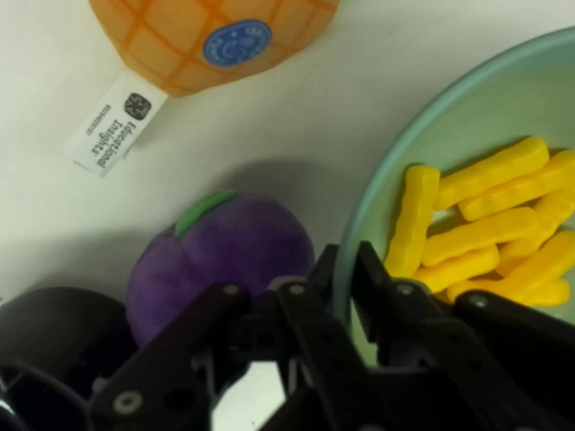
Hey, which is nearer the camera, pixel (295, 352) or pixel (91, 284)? pixel (295, 352)
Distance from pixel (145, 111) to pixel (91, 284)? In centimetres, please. 10.3
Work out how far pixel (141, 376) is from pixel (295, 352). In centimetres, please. 3.7
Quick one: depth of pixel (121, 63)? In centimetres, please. 20.3
